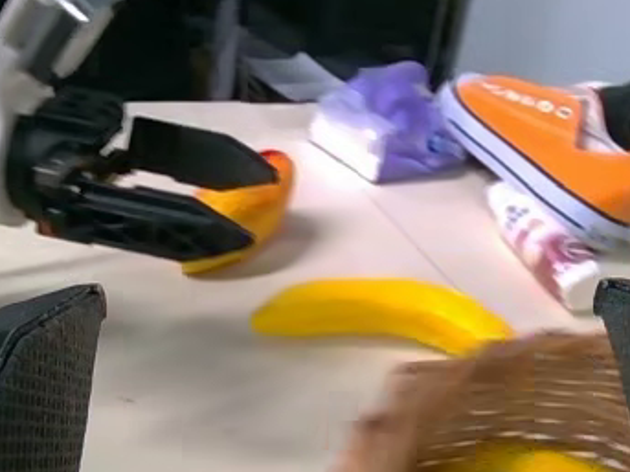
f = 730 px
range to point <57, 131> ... 29.8 cm
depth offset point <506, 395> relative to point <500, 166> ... -34.8 cm
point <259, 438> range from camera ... 33.5 cm
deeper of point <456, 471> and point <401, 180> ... point <401, 180>
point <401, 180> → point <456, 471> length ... 40.1 cm
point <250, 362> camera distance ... 38.6 cm
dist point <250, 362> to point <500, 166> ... 31.7 cm
